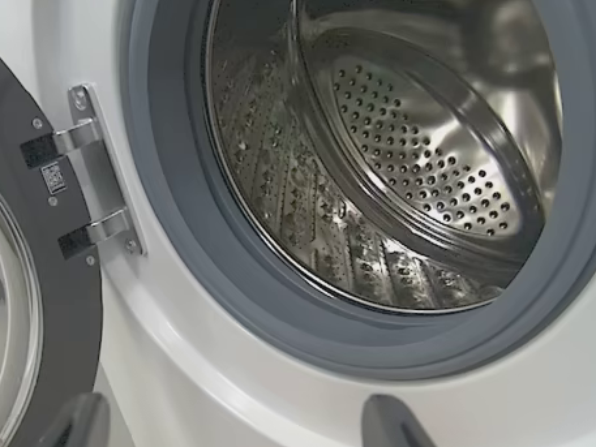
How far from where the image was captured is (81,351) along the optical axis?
48.0 centimetres

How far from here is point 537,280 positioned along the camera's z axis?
0.334 metres

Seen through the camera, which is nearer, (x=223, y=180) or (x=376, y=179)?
(x=223, y=180)

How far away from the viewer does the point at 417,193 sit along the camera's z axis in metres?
0.671

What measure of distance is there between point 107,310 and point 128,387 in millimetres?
85

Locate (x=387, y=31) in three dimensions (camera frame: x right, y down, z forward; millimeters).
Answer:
(80, -174, 626)

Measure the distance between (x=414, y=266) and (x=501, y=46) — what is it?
0.684ft

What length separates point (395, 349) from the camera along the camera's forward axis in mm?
409

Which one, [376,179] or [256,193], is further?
[376,179]

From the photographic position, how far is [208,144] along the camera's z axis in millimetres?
495

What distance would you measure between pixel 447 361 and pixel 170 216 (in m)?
0.220

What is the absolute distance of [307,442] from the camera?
47.4cm

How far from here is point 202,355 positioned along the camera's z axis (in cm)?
51.8

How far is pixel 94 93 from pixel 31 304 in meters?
0.161

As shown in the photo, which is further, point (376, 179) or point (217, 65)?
point (376, 179)

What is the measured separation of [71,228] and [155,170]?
0.079 metres

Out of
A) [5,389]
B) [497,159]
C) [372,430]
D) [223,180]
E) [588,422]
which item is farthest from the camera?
[497,159]

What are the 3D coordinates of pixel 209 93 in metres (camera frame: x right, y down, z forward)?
(-0.066, -0.096, 0.484)

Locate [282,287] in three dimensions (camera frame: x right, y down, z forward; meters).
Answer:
(-0.012, 0.050, 0.492)

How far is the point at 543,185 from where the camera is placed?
626 mm

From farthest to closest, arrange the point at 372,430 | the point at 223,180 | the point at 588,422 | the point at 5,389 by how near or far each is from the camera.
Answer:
the point at 223,180 > the point at 5,389 > the point at 588,422 > the point at 372,430

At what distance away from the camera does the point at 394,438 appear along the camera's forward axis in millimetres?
86

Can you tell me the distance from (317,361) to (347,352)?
0.097ft
